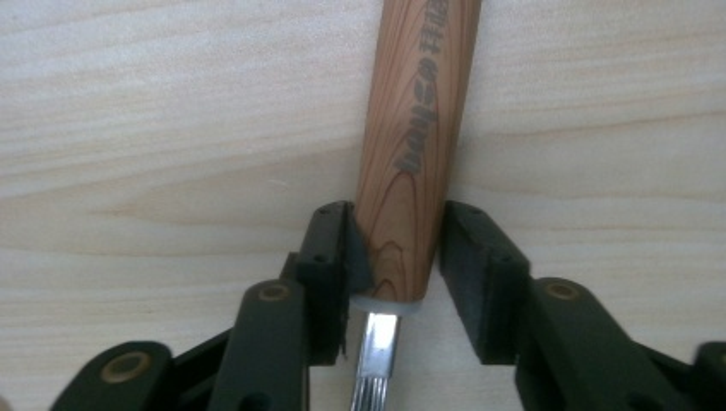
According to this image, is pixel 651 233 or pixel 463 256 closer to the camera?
pixel 463 256

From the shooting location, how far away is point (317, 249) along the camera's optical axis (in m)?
0.079

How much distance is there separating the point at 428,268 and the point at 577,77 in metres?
0.087

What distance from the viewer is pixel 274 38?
0.124 m

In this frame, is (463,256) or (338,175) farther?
(338,175)

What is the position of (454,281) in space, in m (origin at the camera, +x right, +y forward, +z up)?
(0.023, 0.092, -0.019)

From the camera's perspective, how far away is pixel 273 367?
5.3 centimetres

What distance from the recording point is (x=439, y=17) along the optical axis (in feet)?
0.264

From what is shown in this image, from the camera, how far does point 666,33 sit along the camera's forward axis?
0.402ft

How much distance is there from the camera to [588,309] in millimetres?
64

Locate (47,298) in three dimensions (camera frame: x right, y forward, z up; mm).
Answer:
(-125, 146, -37)

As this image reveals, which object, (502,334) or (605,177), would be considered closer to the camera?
(502,334)

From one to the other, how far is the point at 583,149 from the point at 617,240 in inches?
1.50

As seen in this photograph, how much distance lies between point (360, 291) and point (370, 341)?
0.050 feet

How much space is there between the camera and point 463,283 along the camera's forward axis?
0.282 feet

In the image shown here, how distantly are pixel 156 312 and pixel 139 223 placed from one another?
0.121ft

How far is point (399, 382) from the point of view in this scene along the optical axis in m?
0.153
